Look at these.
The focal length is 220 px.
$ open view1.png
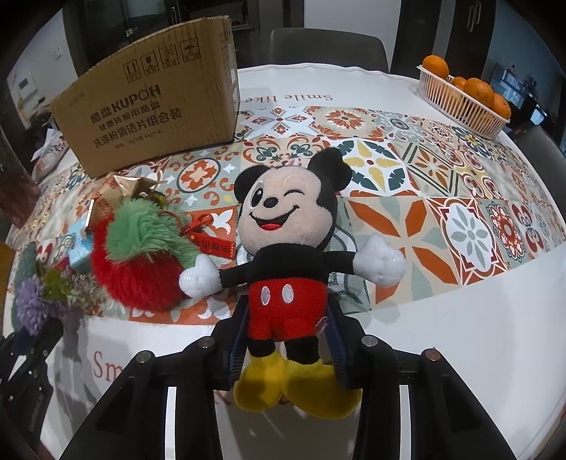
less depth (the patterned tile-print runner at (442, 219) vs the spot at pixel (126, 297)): the spot at pixel (126, 297)
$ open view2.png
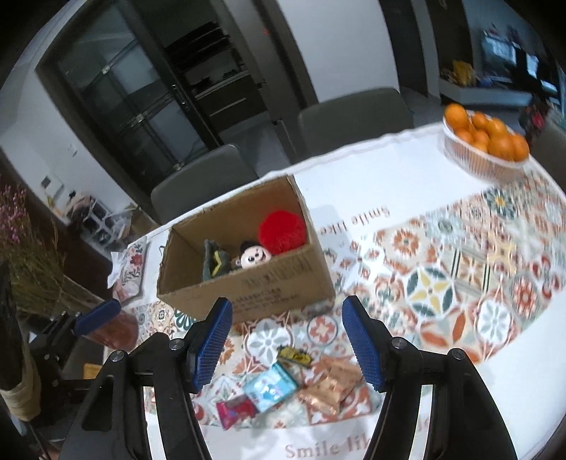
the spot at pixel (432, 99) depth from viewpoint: 181.5 centimetres
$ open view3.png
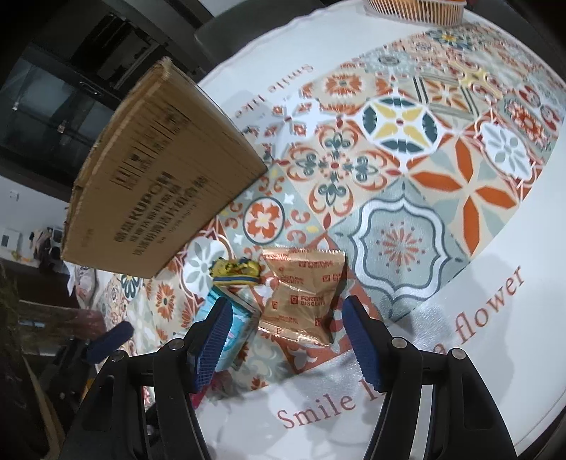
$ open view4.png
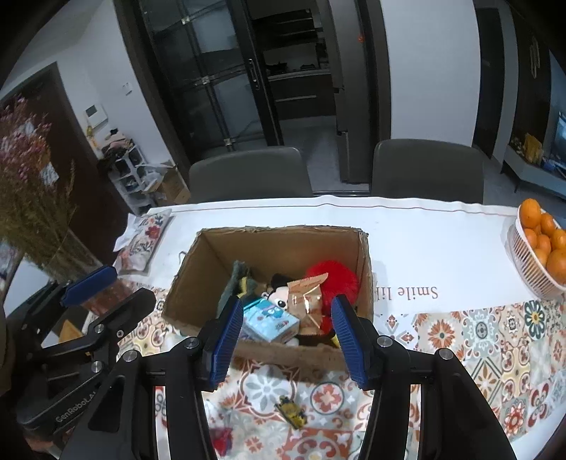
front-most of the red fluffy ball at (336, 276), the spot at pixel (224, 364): the spot at pixel (224, 364)
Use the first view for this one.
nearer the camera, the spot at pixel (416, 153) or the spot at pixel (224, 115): the spot at pixel (224, 115)
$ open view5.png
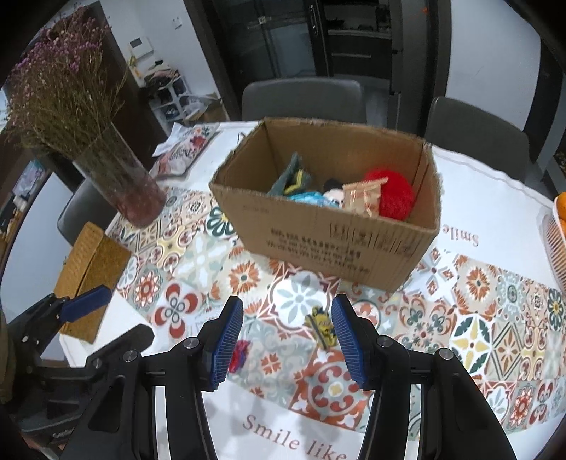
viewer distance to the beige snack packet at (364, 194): 24.0 centimetres
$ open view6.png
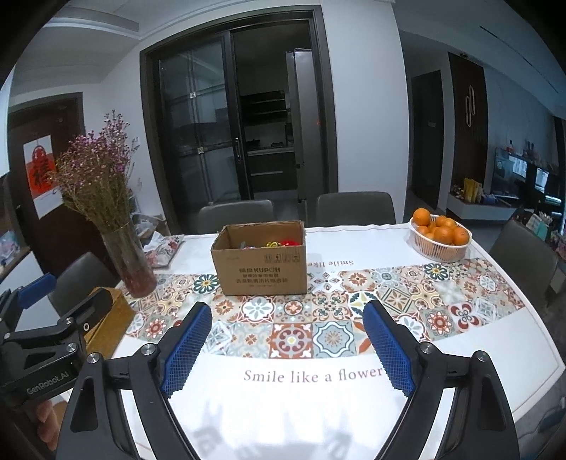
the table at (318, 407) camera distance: 30.4 centimetres
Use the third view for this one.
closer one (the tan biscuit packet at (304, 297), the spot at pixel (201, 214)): the tan biscuit packet at (304, 297)
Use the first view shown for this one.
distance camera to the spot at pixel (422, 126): 26.6 centimetres
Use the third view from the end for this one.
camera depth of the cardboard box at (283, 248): 30.1 centimetres
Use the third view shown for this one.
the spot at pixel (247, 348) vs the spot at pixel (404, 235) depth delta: 3.7 centimetres
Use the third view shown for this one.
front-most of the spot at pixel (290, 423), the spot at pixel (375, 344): the spot at pixel (375, 344)
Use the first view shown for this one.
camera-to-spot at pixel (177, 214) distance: 17.7 centimetres
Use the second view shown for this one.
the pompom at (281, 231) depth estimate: 33.5 centimetres
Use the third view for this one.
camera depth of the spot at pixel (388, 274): 16.3 centimetres
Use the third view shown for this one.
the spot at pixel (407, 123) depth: 17.7 centimetres
